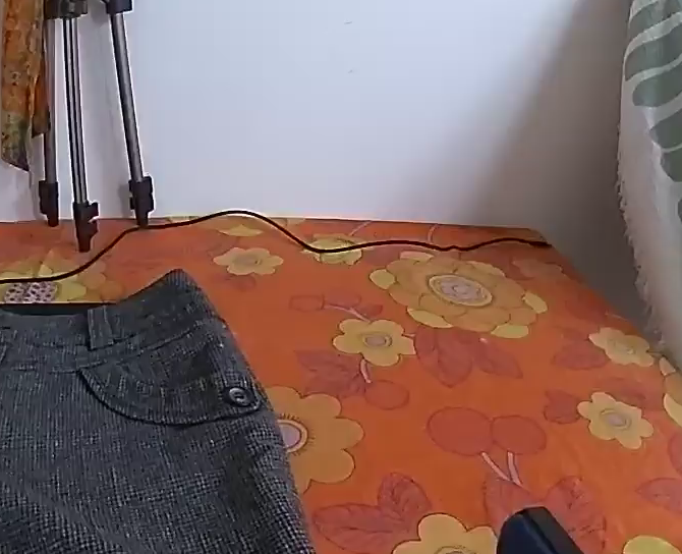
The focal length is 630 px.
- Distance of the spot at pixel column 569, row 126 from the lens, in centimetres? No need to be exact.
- Maybe 75 cm.
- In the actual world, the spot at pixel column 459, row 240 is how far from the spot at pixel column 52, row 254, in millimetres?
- About 453 mm, straight-line.
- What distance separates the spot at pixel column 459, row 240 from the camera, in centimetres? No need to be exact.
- Estimated at 73 cm.
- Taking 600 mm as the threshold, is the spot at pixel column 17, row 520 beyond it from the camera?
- no
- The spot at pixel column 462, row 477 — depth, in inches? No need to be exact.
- 15 in from the camera.
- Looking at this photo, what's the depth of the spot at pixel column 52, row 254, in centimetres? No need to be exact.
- Looks like 59 cm.
